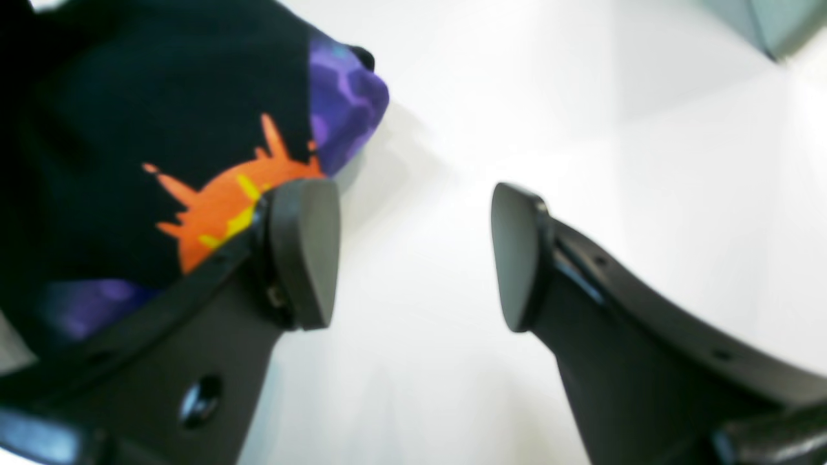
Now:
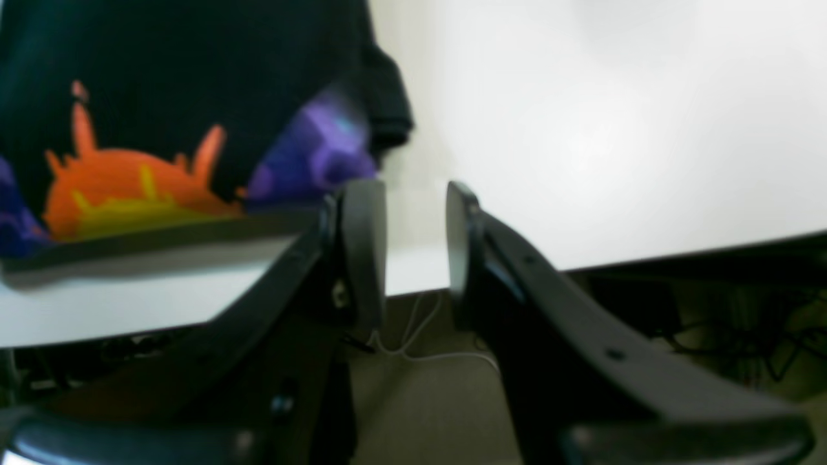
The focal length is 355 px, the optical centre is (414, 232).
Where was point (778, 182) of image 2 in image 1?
out of view
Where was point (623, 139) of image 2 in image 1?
out of view
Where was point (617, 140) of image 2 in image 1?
out of view
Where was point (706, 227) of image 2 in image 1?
out of view
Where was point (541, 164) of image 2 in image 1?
out of view
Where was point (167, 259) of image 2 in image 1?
out of view
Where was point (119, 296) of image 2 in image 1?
out of view
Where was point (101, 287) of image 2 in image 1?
out of view
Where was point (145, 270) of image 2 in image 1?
out of view
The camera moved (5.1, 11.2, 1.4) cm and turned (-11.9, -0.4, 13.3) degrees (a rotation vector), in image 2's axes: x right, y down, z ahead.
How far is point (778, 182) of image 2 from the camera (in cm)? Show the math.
In image 1: out of view, so can't triangulate
Depth by eye ≈ 18.1 cm
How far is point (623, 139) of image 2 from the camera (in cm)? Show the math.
In image 1: out of view, so can't triangulate
Depth by eye ≈ 18.3 cm
